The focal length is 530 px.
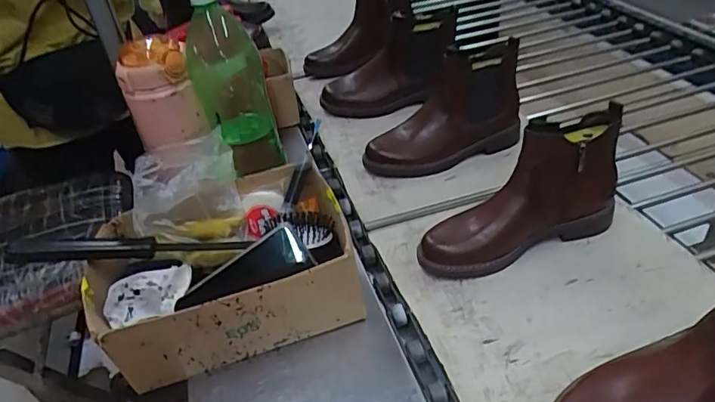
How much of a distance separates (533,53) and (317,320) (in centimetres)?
84.9

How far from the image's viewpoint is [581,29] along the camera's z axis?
4.088ft

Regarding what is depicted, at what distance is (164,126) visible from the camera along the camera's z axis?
2.168 ft

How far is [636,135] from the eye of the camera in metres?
0.89

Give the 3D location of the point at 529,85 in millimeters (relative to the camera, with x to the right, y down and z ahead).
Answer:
(339, -229, 1040)

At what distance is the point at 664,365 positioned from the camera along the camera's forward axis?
1.547 feet

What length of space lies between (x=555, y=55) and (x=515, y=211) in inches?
25.29

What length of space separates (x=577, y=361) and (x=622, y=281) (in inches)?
5.56

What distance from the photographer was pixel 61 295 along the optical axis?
804 millimetres

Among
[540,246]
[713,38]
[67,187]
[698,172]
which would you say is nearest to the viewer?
[540,246]

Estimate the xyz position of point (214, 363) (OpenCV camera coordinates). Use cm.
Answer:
(-15.5, 17.5, 57.0)

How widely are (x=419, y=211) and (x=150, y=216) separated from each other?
1.233 ft

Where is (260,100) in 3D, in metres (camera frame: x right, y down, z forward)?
(-0.126, -0.130, 0.684)

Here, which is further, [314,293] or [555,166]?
[555,166]

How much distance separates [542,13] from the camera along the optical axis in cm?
135.7

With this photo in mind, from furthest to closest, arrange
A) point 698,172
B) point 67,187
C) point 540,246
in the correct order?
point 67,187 → point 698,172 → point 540,246

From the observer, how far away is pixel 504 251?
66.6 cm

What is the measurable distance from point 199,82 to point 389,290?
35.3cm

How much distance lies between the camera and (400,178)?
33.31 inches

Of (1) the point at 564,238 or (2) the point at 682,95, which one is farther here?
(2) the point at 682,95

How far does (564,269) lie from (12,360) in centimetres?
83.7

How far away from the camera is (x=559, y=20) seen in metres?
1.32
